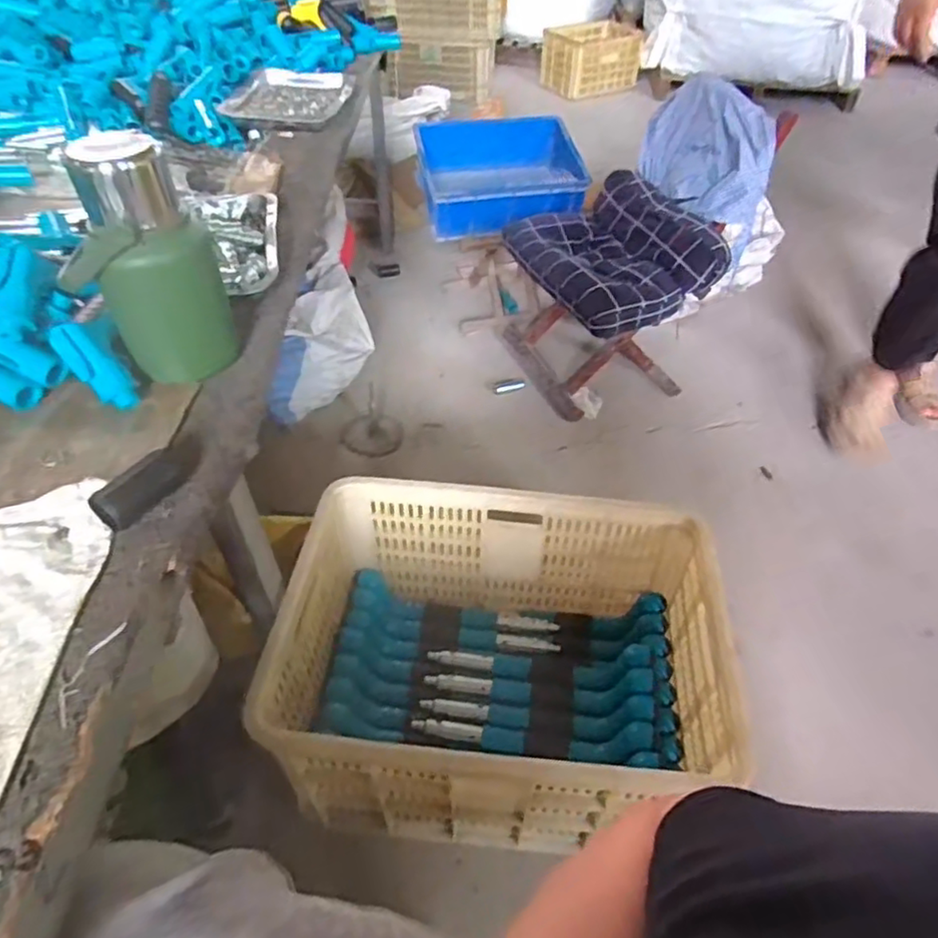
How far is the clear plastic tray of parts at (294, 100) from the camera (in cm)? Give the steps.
Edges: (225, 100), (347, 100)
Real size ~ 21.4 cm
Size in the image = 347 - 225 = 122 px
Focal length ~ 640 px
Distance = focal length * real size / size in the image = 640 * 21.4 / 122 = 112.3 cm
